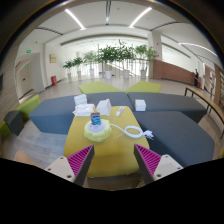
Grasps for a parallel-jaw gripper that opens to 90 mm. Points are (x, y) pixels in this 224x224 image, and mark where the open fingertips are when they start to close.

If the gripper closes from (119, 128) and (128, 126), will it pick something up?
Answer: No

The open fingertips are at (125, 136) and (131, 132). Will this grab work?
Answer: Yes

